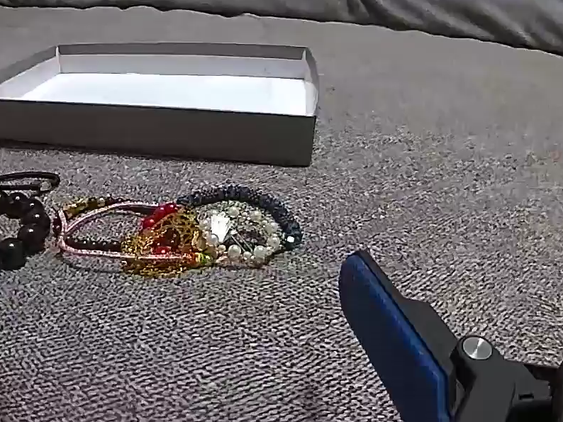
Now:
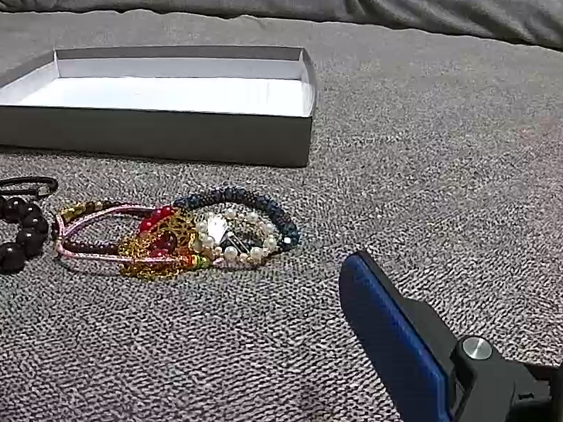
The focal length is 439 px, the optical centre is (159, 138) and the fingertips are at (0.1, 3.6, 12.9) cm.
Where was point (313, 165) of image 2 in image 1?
[316, 165]
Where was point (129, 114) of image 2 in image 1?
[132, 110]
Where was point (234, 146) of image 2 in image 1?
[237, 144]
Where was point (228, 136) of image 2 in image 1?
[232, 134]
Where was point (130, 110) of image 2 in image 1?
[133, 107]
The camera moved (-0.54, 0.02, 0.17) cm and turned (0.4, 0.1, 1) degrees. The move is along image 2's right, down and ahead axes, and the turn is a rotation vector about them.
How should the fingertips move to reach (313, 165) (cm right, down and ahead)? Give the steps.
Same point in image 1: (316, 165)
Lens distortion: small
Without the rotation = (316, 165) rotated by (-0.4, -0.1, -1) degrees = (316, 165)
Disparity in x = 316 - 313 = 3 px, too small to triangulate
Estimated depth ≈ 27.8 cm
Right of the camera ≈ 10.2 cm
Down from the camera ≈ 1.8 cm
From the fingertips = (right, down, depth) - fingertips = (10.2, 1.8, 27.8) - (0.1, 3.6, 12.9) = (10.1, -1.8, 14.9) cm
Would the fingertips close on that exact spot? no
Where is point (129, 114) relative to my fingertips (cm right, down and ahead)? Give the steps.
Same point in image 1: (132, 110)
Lens distortion: small
Without the rotation = (132, 110) rotated by (-0.4, -0.1, -1) degrees = (131, 114)
Disparity in x = 131 - 129 = 2 px, too small to triangulate
Estimated depth ≈ 29.9 cm
Right of the camera = (x - centre x) · depth / focal length = (129 - 159) · 29.9 / 439 = -2.0 cm
Down from the camera = (y - centre y) · depth / focal length = (114 - 138) · 29.9 / 439 = -1.6 cm
From the fingertips = (right, down, depth) - fingertips = (-2.0, -1.6, 29.9) - (0.1, 3.6, 12.9) = (-2.1, -5.2, 17.0) cm
Would the fingertips close on that exact spot? no
